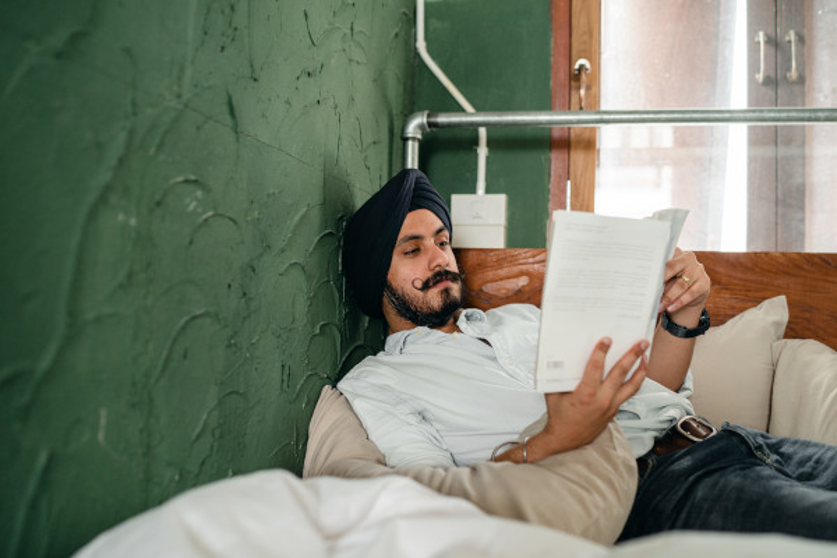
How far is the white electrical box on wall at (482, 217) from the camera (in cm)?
177.1
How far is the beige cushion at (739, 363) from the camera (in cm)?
124.2
